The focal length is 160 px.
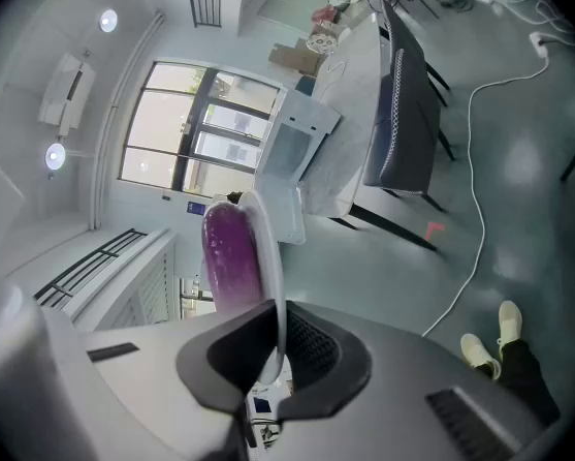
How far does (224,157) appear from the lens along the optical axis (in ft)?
11.440

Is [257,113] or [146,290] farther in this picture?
[257,113]

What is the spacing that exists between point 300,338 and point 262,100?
4.689 metres

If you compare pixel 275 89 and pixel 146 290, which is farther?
pixel 275 89

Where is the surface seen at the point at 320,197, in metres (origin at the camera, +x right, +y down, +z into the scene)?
(0.140, -0.138, 0.646)

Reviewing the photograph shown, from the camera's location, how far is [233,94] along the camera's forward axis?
3013 mm

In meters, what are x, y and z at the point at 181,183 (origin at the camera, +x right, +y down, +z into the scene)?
(-2.656, -1.173, 3.349)

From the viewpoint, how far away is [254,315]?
0.082m

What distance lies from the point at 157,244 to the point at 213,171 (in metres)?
2.151

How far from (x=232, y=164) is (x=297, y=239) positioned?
11.974 ft

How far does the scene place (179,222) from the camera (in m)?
3.442

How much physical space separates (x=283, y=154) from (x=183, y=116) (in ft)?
13.418

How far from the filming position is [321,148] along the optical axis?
0.692m

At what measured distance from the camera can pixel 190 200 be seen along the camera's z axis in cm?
339.4

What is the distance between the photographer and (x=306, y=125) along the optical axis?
59.8cm

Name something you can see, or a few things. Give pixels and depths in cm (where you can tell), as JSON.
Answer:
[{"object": "plate", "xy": [273, 266]}, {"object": "eggplant", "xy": [227, 251], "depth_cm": 11.9}]

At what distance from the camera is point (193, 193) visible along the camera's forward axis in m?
3.504
